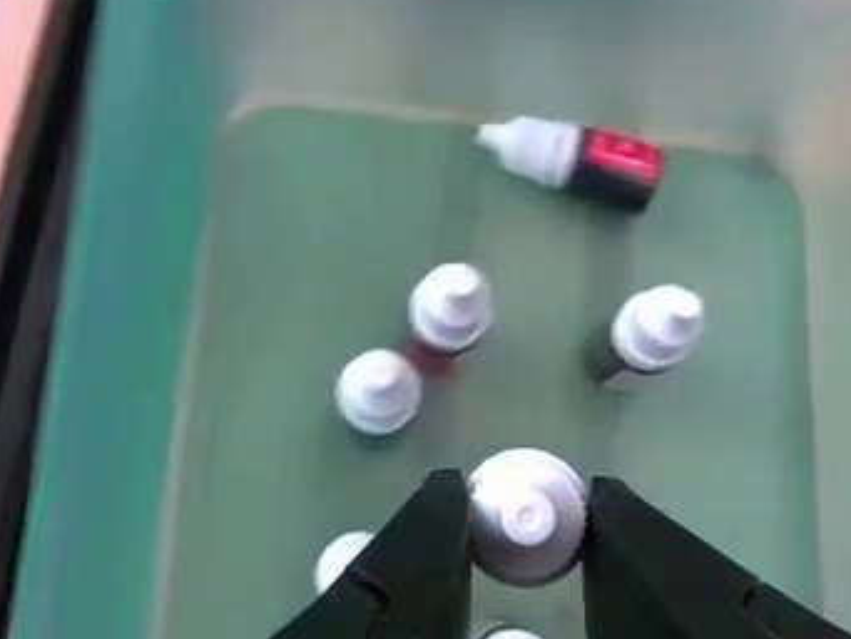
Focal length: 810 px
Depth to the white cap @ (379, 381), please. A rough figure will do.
Roughly 0.16 meters
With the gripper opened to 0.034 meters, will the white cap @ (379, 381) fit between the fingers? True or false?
True
